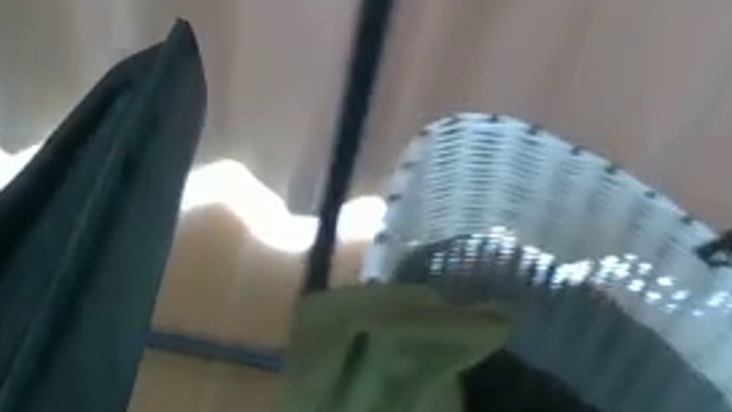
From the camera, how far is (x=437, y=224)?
2.602ft

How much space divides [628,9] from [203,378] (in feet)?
2.03

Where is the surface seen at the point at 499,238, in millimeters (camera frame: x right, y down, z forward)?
(124, 29, 814)

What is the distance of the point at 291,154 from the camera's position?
1110mm

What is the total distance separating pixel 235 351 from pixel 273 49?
339 mm

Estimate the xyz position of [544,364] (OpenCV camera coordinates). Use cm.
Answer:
(18.3, 16.0, 89.9)

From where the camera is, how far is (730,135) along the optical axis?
3.290ft

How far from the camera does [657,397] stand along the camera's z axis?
81.3cm

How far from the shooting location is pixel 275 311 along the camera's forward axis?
1.03 metres

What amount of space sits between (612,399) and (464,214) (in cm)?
24.8

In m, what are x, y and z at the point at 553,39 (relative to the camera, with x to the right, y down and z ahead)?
(0.219, -0.195, 0.997)

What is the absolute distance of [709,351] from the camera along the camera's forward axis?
2.430ft

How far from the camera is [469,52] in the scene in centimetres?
99.3

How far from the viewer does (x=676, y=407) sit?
0.80 meters

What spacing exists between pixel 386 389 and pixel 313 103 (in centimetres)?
60.7

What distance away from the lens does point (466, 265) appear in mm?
827
